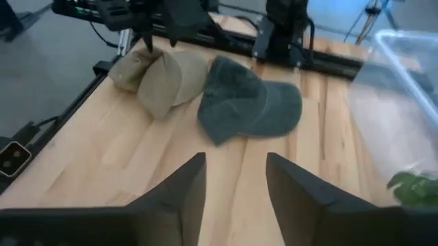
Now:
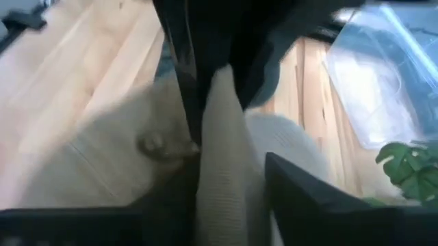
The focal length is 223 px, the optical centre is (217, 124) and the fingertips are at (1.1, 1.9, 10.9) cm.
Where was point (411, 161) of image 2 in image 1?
[418, 189]
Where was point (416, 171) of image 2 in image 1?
[421, 198]
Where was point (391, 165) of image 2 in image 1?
[400, 191]
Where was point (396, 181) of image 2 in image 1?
[407, 204]
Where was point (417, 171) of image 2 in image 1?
[423, 198]
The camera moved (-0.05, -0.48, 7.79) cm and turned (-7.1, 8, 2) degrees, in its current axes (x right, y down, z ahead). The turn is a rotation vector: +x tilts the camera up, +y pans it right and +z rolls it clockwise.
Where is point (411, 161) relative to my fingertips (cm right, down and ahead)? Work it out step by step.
Same point in image 1: (418, 189)
Lens distortion: small
Without the rotation = (418, 189) rotated by (7.1, -8, -2) degrees = (365, 149)
Disparity in x = 365 - 411 = -46 px
Pixels from centre = 365 - 217 = 148 px
Depth = (focal length · move right - pixels from centre · move ahead) / disparity = (223 · (-0.05) - 148 · 7.79) / (-46) = (-11.15 - 1152.92) / (-46) = -1164.07 / (-46) = 25.3 cm
Right of the camera ≈ 22.4 cm
Down from the camera ≈ 4.3 cm
From the fingertips = (right, down, depth) - fingertips = (22.4, 4.3, 25.3) - (1.1, 1.9, 10.9) = (21.3, 2.4, 14.4) cm
Is that point where the fingertips would close? no
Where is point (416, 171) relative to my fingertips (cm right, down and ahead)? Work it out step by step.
Same point in image 1: (421, 198)
Lens distortion: small
Without the rotation = (421, 198) rotated by (7.1, -8, -2) degrees = (367, 157)
Disparity in x = 367 - 416 = -49 px
Pixels from centre = 367 - 217 = 150 px
Depth = (focal length · move right - pixels from centre · move ahead) / disparity = (223 · (-0.05) - 150 · 7.79) / (-49) = (-11.15 - 1168.5) / (-49) = -1179.65 / (-49) = 24.1 cm
Right of the camera ≈ 21.8 cm
Down from the camera ≈ 5.2 cm
From the fingertips = (right, down, depth) - fingertips = (21.8, 5.2, 24.1) - (1.1, 1.9, 10.9) = (20.7, 3.3, 13.2) cm
Is that point where the fingertips would close? no
